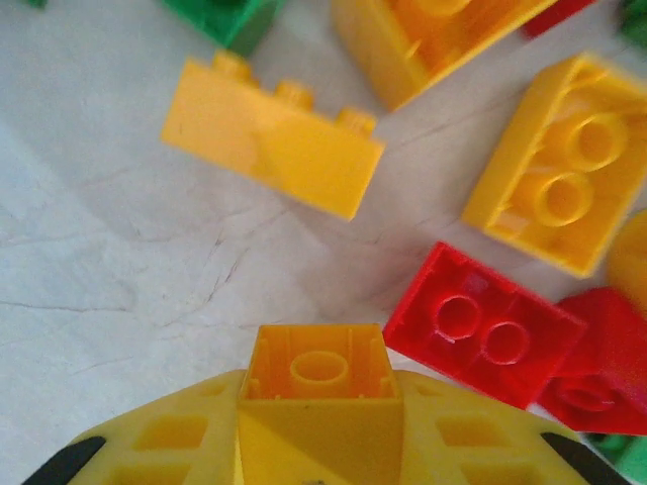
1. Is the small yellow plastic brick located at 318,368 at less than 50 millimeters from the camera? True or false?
False
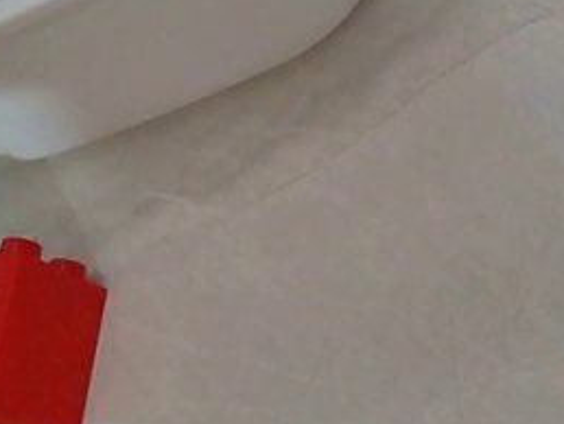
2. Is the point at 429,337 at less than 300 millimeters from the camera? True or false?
True
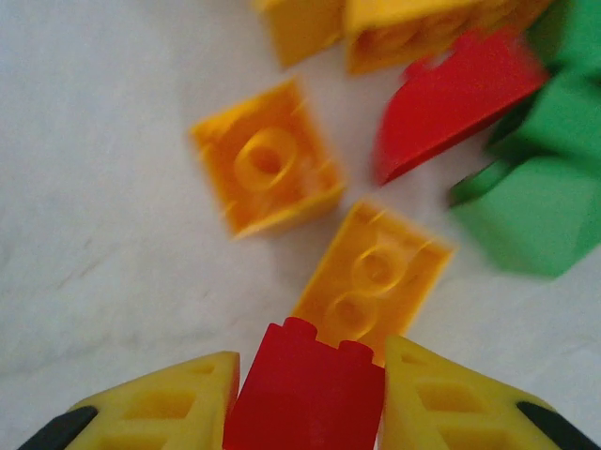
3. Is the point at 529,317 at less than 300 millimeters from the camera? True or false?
True
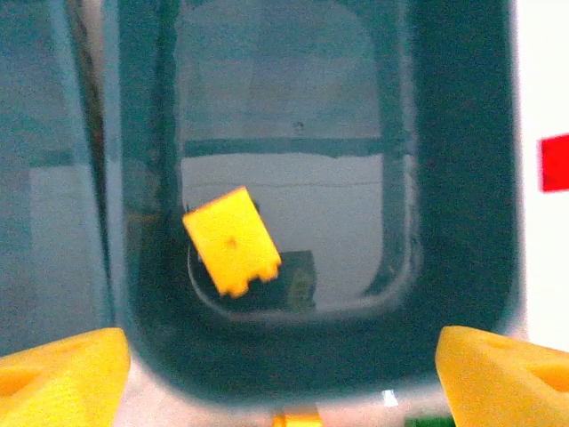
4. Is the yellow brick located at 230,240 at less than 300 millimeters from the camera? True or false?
True
